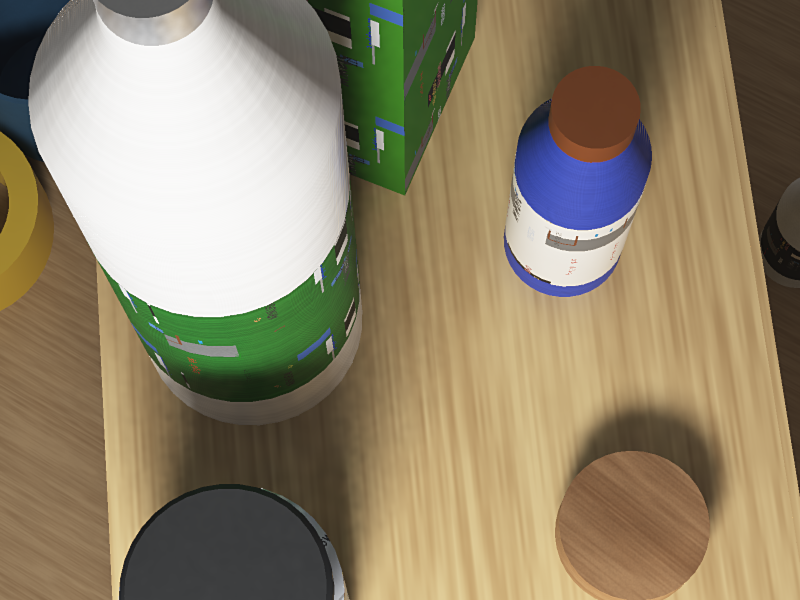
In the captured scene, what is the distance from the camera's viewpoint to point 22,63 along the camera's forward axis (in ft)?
3.619

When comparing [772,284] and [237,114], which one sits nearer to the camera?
[237,114]

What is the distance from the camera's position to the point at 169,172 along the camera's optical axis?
48.3 cm

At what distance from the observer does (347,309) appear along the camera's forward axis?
26.04 inches

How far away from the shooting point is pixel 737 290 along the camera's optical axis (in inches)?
29.03

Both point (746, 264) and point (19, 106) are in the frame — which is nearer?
point (746, 264)

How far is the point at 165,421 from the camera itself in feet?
2.373

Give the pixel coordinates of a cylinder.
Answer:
[632,527]

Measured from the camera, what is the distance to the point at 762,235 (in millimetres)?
1052

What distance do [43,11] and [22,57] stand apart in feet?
0.124

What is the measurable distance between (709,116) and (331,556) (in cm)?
27.0

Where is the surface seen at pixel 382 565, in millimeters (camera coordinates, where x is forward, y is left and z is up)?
(706, 7, -103)

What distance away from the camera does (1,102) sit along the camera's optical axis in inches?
39.66

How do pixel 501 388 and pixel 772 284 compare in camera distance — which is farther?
pixel 772 284

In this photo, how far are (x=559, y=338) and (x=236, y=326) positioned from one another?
0.612 ft

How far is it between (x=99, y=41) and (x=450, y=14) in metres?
0.242

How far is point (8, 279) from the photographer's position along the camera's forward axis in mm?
1032

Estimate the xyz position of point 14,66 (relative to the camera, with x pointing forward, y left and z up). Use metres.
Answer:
(1.103, 0.234, 0.141)
